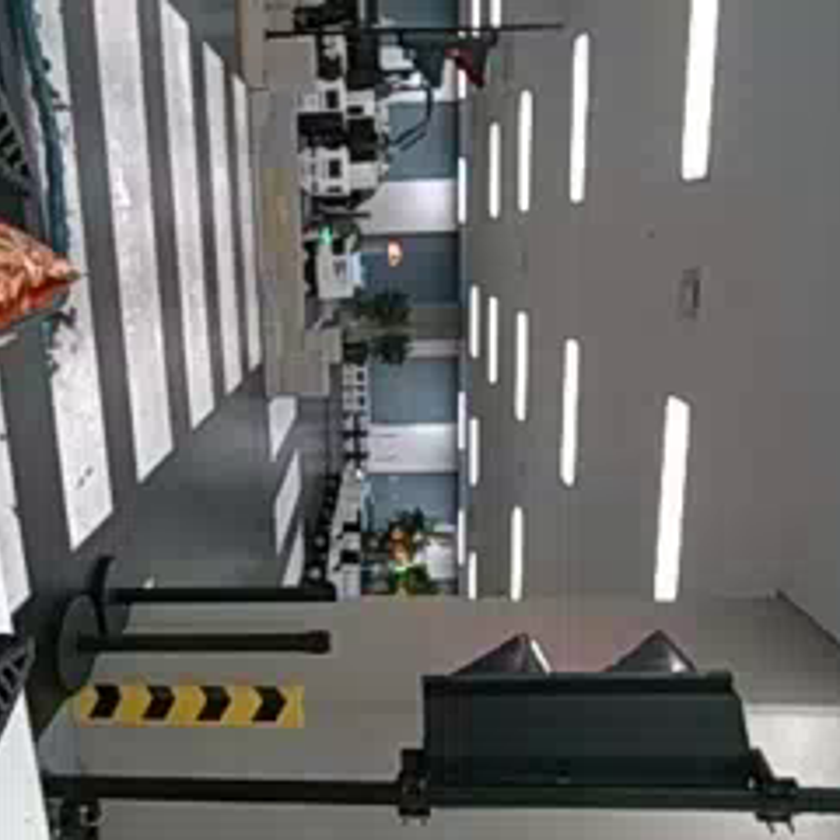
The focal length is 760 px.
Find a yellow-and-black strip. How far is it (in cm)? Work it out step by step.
Location: (187, 708)
Edge pixels: (71, 705), (302, 705)
Size in the image = 302 - 71 = 231 px
Physical size: about 78.6 cm
Distance = focal length * physical size / size in the image = 760 * 78.6 / 231 = 258.6 cm
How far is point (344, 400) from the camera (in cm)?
1241.1
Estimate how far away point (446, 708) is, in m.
1.76
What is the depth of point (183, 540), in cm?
404.8
